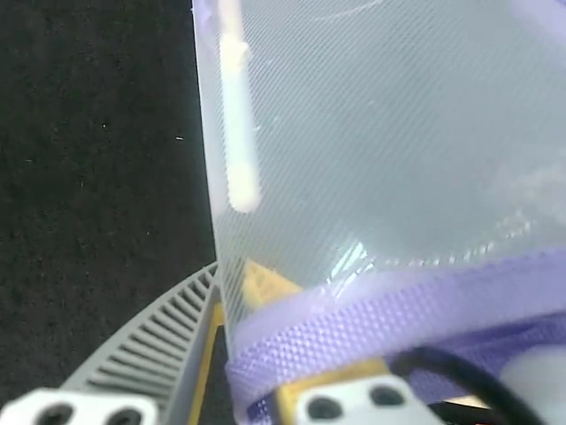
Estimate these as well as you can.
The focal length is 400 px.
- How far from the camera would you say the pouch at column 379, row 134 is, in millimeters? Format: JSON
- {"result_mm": 186}
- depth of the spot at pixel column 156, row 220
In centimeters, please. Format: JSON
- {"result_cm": 24.6}
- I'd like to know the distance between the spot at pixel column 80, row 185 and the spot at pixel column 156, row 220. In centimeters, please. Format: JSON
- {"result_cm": 4.9}
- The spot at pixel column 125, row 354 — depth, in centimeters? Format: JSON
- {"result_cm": 7.7}
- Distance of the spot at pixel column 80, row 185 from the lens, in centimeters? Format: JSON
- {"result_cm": 24.3}
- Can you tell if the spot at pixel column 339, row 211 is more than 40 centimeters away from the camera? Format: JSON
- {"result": false}
